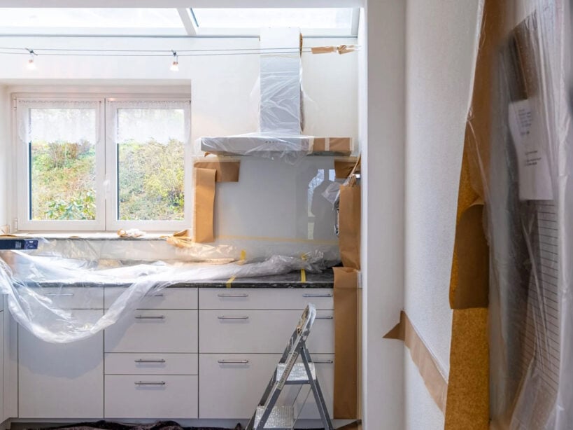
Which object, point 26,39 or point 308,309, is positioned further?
point 26,39

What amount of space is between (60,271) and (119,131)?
1.12m

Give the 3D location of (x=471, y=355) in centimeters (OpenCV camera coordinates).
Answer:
(35, 26, 79)

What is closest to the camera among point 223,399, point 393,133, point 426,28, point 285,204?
point 426,28

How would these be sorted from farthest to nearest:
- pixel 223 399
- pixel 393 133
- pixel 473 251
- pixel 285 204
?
1. pixel 285 204
2. pixel 223 399
3. pixel 393 133
4. pixel 473 251

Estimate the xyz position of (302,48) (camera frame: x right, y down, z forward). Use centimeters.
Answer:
(11, -110, 289)

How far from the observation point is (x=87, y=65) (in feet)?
9.95

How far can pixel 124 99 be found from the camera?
3.20 m

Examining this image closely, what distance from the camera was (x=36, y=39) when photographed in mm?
3057

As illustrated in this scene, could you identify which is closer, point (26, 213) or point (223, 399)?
point (223, 399)

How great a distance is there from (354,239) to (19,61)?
8.37ft

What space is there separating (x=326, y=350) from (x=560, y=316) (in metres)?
1.98

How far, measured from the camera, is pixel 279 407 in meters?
2.30

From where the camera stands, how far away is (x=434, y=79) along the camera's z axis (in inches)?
50.3

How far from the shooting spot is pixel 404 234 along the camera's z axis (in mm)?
1862

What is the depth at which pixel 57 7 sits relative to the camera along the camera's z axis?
2195 millimetres

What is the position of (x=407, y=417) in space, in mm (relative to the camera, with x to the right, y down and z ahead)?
(501, 834, 1770)

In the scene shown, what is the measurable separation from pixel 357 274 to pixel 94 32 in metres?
2.36

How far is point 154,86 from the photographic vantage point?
318 centimetres

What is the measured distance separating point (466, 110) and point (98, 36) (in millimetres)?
2832

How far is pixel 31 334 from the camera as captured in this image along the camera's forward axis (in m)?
2.46

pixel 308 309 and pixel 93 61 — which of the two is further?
pixel 93 61

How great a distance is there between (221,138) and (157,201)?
0.95 meters
